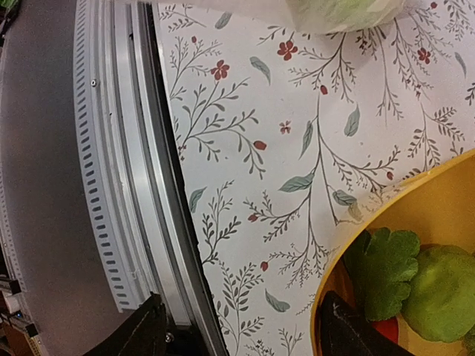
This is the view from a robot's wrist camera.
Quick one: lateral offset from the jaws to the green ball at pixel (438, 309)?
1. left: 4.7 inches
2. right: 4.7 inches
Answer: 2. right: 4.7 inches
